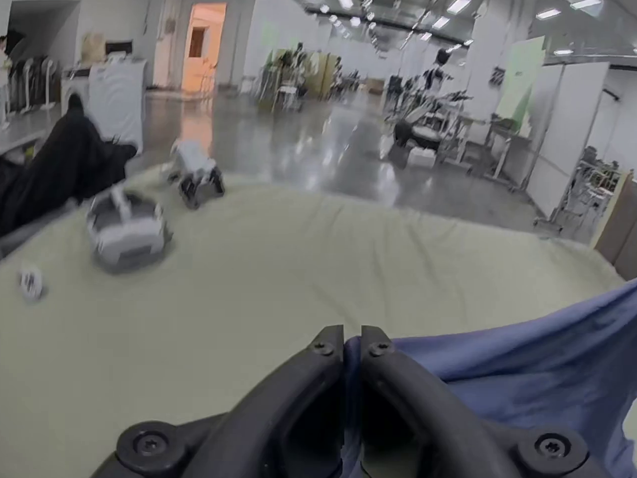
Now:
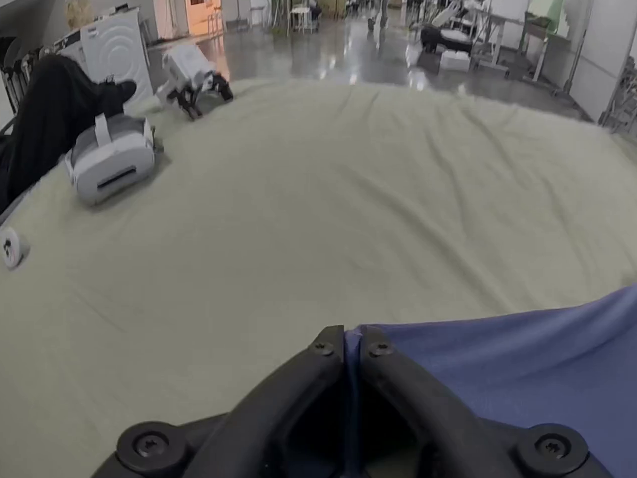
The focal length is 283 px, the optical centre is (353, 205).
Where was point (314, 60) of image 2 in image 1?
[293, 140]
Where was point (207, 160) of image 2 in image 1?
[205, 252]
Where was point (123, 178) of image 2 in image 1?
[139, 256]
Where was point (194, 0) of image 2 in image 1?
[193, 52]
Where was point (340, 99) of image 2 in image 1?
[311, 210]
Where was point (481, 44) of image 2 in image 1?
[450, 138]
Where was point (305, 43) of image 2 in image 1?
[287, 122]
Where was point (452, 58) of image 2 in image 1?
[419, 154]
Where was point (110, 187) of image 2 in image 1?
[128, 260]
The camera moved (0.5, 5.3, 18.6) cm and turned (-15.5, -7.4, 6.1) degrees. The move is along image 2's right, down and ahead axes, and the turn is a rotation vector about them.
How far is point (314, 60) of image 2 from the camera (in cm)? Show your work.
Match in image 1: (293, 140)
Lens distortion: too large to triangulate
Depth ≈ 305.2 cm
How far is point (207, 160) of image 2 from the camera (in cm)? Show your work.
Match in image 1: (205, 252)
Lens distortion: too large to triangulate
Depth ≈ 46.6 cm
